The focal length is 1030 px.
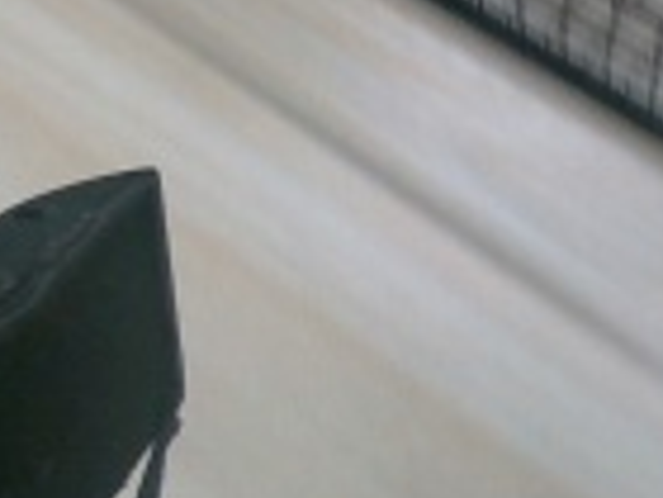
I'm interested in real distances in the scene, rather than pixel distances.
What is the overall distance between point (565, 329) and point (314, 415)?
5.8 cm

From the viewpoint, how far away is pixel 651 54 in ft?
0.848

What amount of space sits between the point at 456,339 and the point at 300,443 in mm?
39

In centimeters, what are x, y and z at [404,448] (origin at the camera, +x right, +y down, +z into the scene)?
(1.6, 4.2, 22.6)

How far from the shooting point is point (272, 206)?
0.844ft

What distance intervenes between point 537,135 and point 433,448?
8.2cm

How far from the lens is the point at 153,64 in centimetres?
28.1

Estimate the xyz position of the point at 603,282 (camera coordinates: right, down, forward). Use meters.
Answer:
(0.063, 0.008, 0.236)

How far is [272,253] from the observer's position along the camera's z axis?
25.2 cm

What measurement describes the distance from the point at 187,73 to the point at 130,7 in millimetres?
29

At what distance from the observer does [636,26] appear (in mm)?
263

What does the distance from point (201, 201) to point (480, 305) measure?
72 mm

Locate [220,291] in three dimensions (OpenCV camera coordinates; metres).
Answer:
(-0.024, 0.009, 0.249)

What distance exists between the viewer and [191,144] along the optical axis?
10.57 inches

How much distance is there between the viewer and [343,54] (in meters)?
0.275

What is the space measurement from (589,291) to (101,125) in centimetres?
12.8

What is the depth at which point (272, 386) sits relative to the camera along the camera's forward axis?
0.778 ft

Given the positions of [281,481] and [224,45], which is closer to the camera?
[281,481]

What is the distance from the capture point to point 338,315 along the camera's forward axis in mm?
242
